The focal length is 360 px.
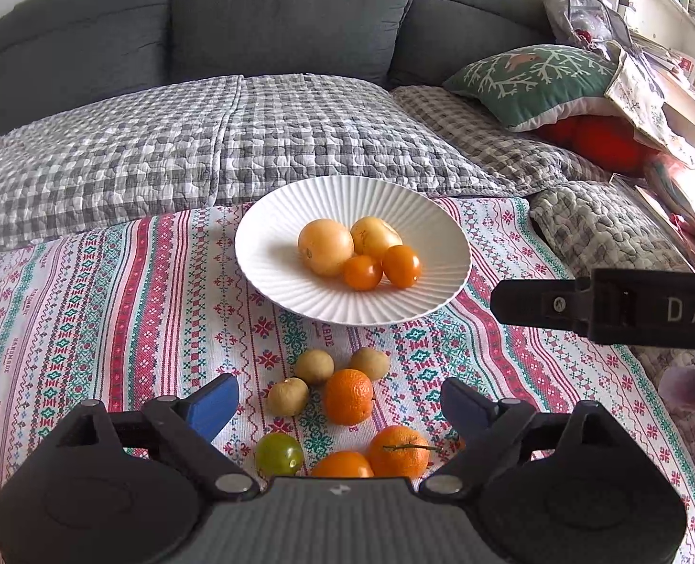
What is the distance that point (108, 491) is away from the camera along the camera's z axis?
0.153 feet

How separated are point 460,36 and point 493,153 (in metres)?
0.50

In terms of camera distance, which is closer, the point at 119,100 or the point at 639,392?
the point at 639,392

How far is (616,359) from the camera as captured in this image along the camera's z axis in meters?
0.27

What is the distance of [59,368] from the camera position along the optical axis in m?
0.22

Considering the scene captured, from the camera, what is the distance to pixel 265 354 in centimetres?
25.9

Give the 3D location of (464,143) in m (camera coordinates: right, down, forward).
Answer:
(0.196, -0.233, 0.543)

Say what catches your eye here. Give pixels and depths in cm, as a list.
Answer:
- green fruit (279, 454): 18.3 cm
- white plate (264, 267): 28.6 cm
- patterned cloth (111, 305): 26.6 cm

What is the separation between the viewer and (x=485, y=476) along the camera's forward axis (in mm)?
60

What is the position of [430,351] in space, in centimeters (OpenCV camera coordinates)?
(6.5, 5.4, 27.0)

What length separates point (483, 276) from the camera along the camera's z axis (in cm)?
34.0

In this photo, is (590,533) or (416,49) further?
(416,49)

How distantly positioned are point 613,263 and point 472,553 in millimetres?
413

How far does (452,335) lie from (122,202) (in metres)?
0.37

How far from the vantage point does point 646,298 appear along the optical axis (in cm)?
7.1

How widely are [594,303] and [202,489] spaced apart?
108 mm

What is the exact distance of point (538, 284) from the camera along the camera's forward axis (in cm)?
11.4

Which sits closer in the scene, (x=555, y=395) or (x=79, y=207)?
(x=555, y=395)
